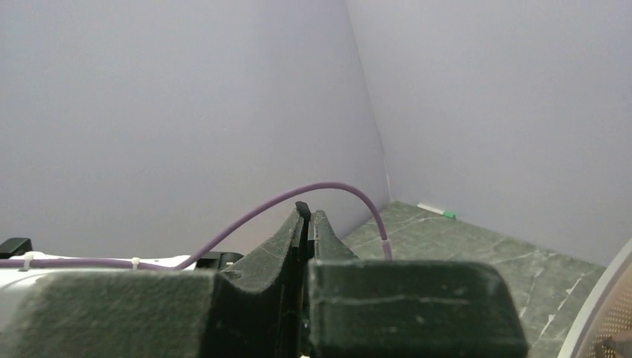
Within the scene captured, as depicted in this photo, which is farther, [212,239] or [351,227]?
[351,227]

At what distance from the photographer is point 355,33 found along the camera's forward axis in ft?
2.838

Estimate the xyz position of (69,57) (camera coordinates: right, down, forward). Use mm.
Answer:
(-420, -199, 532)

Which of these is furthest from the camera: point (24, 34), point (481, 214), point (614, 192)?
point (481, 214)

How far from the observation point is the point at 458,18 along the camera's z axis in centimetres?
63.6

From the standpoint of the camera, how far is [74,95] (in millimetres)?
545

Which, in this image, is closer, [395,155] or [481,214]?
[481,214]

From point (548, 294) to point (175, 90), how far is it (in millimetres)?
805

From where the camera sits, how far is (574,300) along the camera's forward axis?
1.851 ft

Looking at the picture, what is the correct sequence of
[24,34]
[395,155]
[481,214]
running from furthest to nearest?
[395,155] → [481,214] → [24,34]

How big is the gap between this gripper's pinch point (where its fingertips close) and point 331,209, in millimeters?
772

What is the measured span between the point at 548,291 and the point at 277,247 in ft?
2.248

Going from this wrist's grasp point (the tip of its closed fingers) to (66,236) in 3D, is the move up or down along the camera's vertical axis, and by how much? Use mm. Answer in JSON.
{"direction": "down", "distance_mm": 86}

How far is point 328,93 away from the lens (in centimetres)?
84.5

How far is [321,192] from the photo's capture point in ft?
2.934

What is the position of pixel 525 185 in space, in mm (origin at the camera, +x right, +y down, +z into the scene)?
(423, 16, 668)

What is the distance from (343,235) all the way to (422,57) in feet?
1.702

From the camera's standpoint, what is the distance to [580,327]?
0.333m

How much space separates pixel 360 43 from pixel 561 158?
55.2cm

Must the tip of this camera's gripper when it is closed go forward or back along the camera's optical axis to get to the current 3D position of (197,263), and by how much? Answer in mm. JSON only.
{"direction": "forward", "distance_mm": 207}

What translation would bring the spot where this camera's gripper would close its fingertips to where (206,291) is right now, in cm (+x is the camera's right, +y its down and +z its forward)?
(-0.6, -0.7, -11.7)

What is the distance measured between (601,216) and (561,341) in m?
0.235

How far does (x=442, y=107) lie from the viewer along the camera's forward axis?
754 mm

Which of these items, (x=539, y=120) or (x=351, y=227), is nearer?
(x=539, y=120)

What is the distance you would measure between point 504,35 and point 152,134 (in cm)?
68.6

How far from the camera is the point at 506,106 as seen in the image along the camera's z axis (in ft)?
2.076

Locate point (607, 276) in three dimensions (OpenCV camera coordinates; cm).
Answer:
(33.4, 11.6, 37.4)
